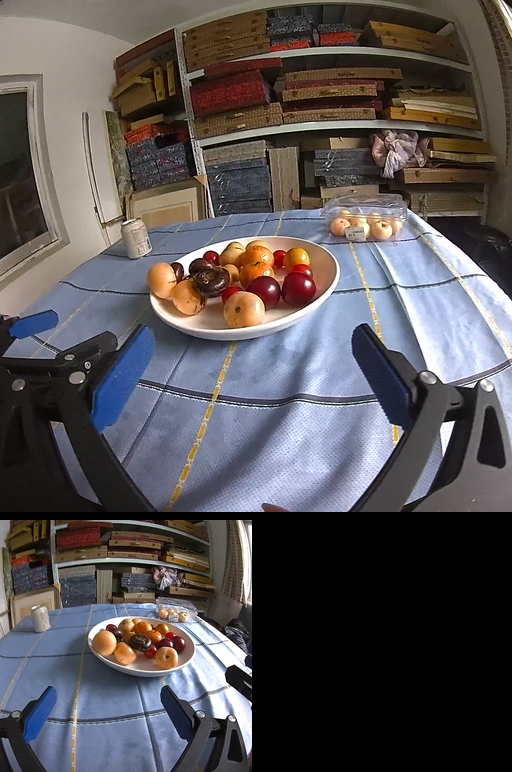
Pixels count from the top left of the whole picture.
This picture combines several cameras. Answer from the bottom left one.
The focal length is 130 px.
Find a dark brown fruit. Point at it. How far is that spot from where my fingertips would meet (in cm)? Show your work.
Where the fingertips would meet: at (108, 683), depth ≈ 13.1 cm
Dark brown fruit: at (140, 643), depth ≈ 23.4 cm
Forward = object depth - fingertip depth = 23.4 - 13.1 = 10.3 cm
Right of the fingertips ≈ 5.7 cm
Down from the fingertips ≈ -4.8 cm
Straight-line distance = sqrt(forward^2 + right^2 + down^2) = sqrt(10.3^2 + 5.7^2 + (-4.8)^2) = 12.7 cm
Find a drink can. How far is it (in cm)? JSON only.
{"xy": [40, 621], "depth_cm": 39.4}
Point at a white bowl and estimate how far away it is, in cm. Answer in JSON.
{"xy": [188, 654], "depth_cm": 24.6}
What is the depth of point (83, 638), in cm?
36.6
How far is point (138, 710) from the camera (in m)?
0.18
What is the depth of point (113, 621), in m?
0.38
